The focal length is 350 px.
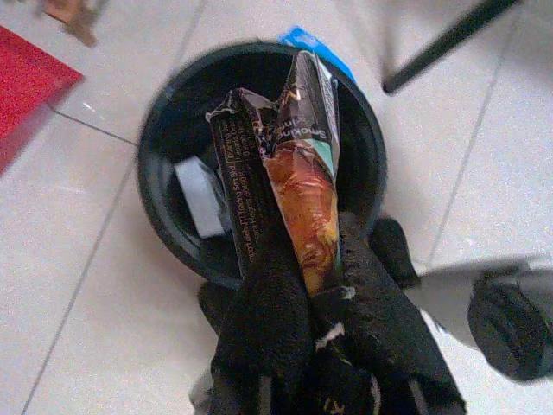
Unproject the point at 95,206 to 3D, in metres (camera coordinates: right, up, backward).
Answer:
(-0.302, 0.004, -0.571)

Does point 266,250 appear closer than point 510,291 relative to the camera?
Yes

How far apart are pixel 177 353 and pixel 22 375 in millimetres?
241

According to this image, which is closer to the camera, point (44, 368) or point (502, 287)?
point (502, 287)

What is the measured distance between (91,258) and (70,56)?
1.095 feet

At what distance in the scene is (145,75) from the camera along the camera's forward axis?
0.585 meters

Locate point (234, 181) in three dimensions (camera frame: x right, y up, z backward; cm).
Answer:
(-1.7, 1.0, -13.3)

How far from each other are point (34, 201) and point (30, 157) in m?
0.071

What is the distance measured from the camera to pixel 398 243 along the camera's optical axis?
0.618 metres

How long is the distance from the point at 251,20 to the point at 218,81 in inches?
11.28

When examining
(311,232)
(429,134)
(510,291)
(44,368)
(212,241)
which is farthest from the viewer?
(429,134)

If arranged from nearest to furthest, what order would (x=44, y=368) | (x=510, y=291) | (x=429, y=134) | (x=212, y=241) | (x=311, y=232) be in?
(x=311, y=232), (x=510, y=291), (x=212, y=241), (x=44, y=368), (x=429, y=134)

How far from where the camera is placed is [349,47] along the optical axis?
2.034 ft

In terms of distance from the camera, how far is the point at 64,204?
1.854 ft

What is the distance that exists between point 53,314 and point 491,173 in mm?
821

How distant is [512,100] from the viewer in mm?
682

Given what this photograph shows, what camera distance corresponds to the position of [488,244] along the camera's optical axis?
674 mm

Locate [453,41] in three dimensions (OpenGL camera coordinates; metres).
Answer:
(0.231, 0.221, -0.457)

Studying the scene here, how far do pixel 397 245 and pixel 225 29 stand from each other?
1.583 feet

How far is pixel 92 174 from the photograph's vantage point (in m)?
0.572

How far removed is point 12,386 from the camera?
0.548 m

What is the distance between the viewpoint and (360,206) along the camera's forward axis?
394 mm

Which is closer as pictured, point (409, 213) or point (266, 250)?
point (266, 250)
